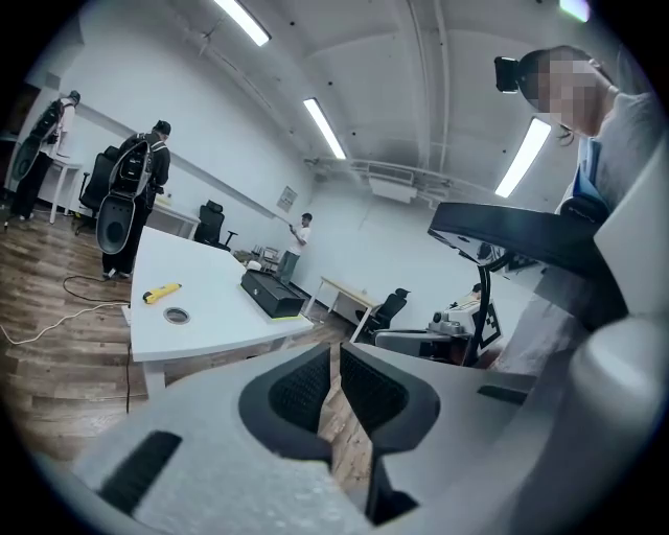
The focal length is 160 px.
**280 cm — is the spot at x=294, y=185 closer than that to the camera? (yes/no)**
no

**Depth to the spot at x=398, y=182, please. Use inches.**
101.9 in

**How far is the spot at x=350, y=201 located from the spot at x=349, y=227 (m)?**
0.718 m

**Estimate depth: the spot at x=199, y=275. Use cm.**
50.4 cm

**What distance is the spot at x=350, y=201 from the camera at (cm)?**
372.6 cm

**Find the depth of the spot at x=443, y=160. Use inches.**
79.8 in

